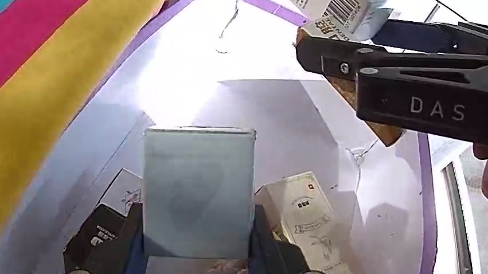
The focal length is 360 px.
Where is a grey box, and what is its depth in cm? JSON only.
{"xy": [199, 192], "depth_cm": 10.6}
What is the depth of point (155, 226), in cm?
10.6
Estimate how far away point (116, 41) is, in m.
0.18
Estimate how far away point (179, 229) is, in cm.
10.6
